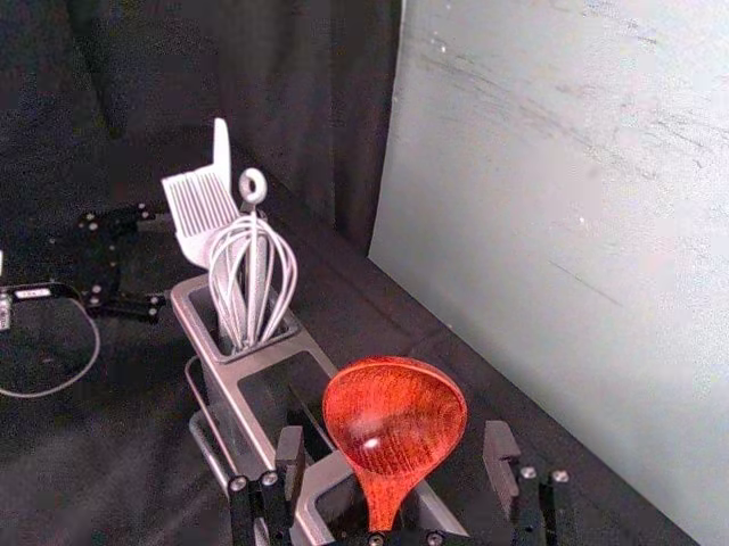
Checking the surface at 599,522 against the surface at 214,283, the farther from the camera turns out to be the surface at 599,522.
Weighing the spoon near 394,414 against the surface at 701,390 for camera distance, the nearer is the spoon near 394,414.
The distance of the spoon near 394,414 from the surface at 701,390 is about 62.4 cm.
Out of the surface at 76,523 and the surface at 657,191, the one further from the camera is the surface at 657,191.
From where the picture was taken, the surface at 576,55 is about 58.1 cm away.
